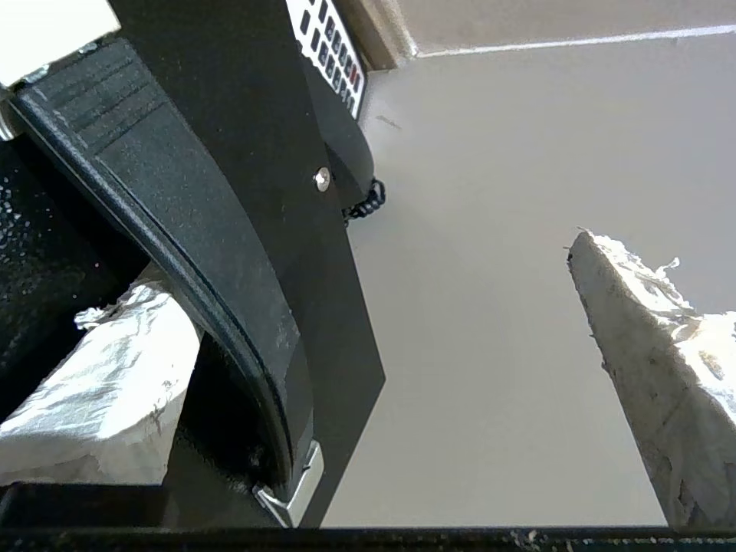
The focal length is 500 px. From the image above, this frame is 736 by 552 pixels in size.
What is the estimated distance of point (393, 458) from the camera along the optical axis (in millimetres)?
390

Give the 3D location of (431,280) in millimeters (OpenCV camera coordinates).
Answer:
(53, 4, 421)

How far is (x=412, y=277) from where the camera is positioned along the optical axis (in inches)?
16.83

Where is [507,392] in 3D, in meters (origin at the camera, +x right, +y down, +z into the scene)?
(0.104, 0.087, 0.371)

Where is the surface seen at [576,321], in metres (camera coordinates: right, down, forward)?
(0.156, 0.034, 0.377)

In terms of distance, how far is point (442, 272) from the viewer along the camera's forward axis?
0.420m

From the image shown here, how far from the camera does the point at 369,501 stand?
387 mm

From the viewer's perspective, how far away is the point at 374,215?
1.566 feet

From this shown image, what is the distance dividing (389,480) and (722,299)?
27.5cm

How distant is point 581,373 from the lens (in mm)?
361

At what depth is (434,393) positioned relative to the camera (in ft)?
1.281

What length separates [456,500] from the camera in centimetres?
36.2

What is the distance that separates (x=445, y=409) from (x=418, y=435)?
3.0 cm

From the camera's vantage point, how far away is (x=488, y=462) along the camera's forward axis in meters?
0.361
